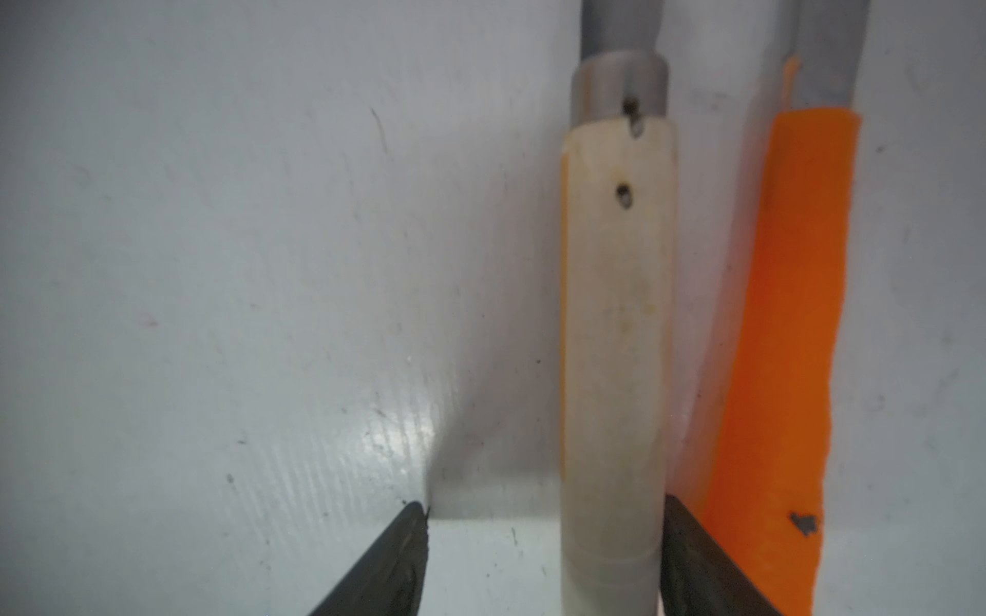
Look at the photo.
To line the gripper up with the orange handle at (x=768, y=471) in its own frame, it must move 27 millimeters up.
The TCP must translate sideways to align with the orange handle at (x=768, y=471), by 52 millimeters to the right.
